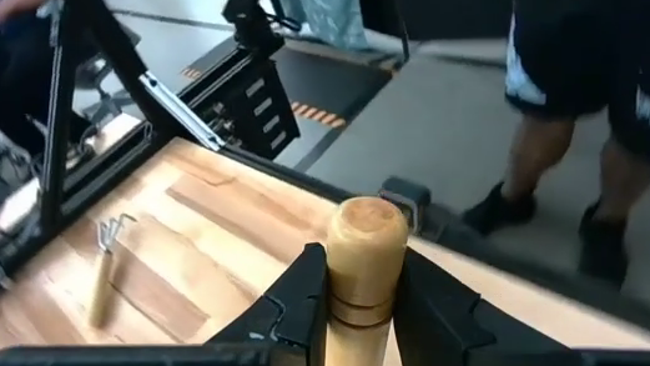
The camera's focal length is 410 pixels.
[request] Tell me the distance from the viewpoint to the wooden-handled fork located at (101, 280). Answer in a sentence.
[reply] The depth is 0.482 meters.
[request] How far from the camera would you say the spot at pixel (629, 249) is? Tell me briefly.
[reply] 1.197 meters.
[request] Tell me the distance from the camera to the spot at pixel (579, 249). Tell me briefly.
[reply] Maybe 1.226 meters.
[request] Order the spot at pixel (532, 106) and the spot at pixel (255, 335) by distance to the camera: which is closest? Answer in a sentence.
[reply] The closer one is the spot at pixel (255, 335).
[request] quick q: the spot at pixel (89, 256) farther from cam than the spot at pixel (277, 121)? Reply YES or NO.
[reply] NO.
